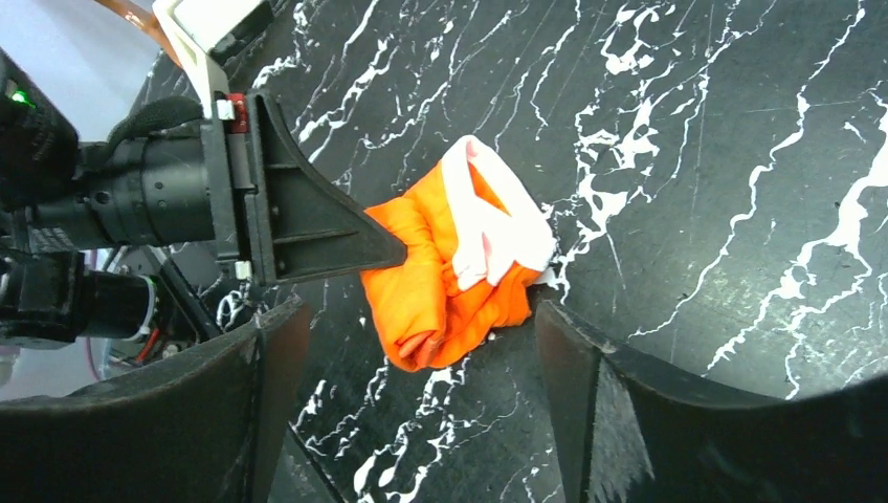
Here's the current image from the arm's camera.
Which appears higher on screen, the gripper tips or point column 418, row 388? In the camera image, the gripper tips appear higher than point column 418, row 388.
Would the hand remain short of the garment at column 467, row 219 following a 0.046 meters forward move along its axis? Yes
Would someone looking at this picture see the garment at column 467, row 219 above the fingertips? Yes.
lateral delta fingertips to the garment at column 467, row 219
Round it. My estimate is 0.02 meters to the right.
